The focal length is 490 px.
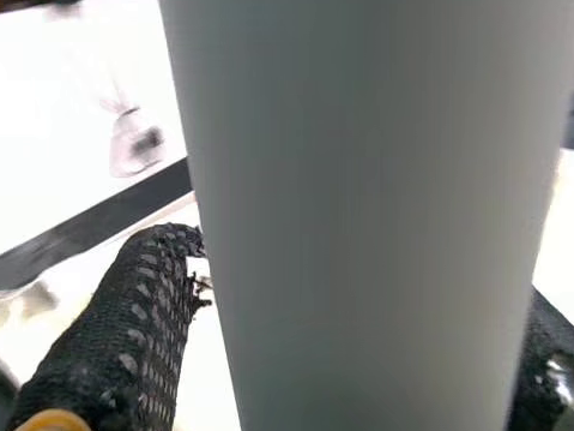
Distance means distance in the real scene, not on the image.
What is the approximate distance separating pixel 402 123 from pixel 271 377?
1.35 inches

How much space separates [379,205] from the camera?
4.9 centimetres

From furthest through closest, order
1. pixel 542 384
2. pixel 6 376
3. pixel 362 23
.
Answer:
1. pixel 6 376
2. pixel 542 384
3. pixel 362 23

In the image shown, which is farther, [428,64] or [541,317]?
[541,317]

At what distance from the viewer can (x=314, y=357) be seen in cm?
5.7

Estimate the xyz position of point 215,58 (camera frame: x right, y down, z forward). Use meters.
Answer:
(-0.007, -0.015, 0.045)

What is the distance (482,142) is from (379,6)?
0.65 inches

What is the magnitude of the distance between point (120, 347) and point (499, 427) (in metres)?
0.047

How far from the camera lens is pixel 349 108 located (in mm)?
44

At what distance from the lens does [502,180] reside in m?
0.049

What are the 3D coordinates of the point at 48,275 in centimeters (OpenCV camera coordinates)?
(-19.5, 4.9, 38.0)

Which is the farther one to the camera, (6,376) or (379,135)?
(6,376)

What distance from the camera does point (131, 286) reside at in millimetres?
68

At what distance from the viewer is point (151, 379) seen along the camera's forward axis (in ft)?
0.200

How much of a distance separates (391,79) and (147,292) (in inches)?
1.80

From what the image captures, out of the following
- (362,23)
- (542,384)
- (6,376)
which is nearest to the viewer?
(362,23)

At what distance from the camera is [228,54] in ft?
0.144

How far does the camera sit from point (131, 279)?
7.0 cm

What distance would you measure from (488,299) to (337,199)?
2.3 centimetres

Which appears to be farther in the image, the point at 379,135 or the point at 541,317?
the point at 541,317

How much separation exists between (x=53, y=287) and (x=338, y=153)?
1.251 ft

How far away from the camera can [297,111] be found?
0.147 feet

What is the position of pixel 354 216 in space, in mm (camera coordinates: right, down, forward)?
(7, 0, 50)
